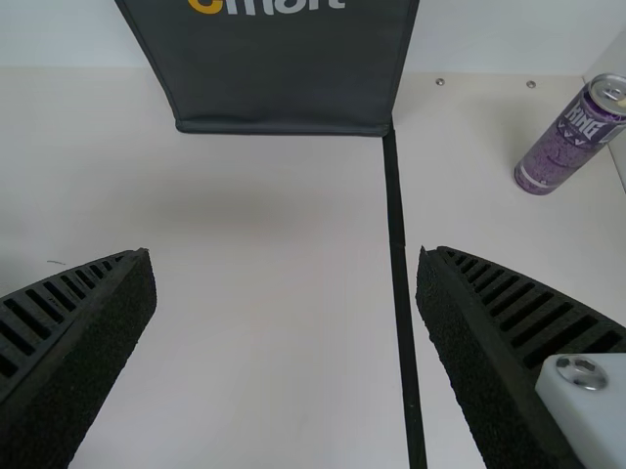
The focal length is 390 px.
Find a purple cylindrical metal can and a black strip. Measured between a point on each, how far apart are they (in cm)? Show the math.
Purple cylindrical metal can: pixel (592, 119), depth: about 37.7 cm
Black strip: pixel (416, 444), depth: about 37.9 cm
Offset in the image plane: about 36.7 cm
Depth offset = 37.9 - 37.7 = 0.2 cm
Total distance = sqrt(offset in the image plane^2 + depth offset^2) = sqrt(36.7^2 + 0.2^2) = 36.7 cm
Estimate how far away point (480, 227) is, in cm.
48.2
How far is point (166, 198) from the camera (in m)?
0.492
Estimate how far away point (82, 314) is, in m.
0.082
